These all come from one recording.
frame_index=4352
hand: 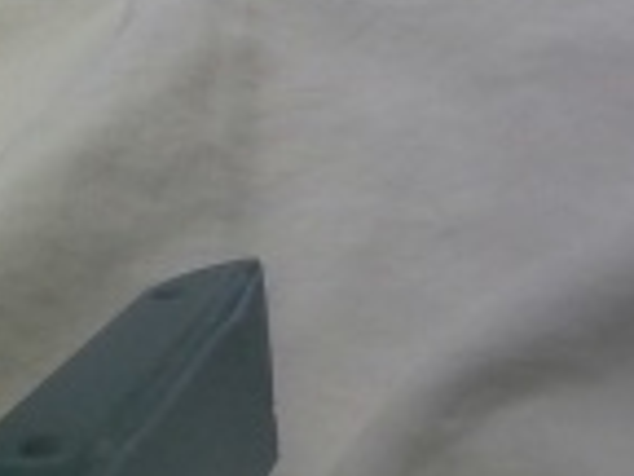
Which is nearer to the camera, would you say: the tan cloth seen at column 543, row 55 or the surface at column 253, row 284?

the surface at column 253, row 284

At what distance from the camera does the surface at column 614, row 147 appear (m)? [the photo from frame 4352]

about 0.167 meters

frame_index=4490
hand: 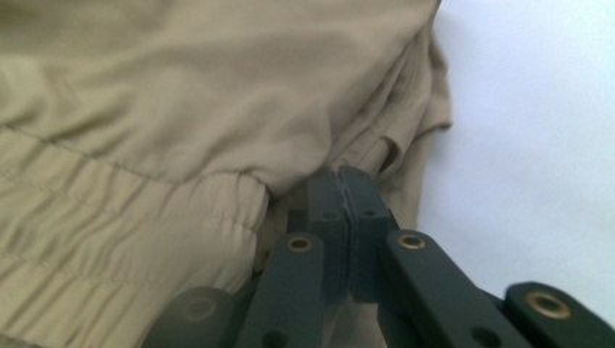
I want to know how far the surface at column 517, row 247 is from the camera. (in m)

about 0.127 meters

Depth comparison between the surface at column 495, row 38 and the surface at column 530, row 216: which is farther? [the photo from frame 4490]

the surface at column 495, row 38

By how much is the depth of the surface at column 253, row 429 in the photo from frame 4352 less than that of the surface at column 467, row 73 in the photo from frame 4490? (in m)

0.082 meters

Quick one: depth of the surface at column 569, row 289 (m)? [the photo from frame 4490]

about 0.120 meters

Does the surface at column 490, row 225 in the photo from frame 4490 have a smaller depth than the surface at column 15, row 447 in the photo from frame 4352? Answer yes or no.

no

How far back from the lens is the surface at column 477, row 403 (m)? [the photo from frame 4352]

about 0.140 meters

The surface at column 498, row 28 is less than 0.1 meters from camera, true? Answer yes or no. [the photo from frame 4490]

no

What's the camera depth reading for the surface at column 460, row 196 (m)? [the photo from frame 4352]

about 0.170 meters

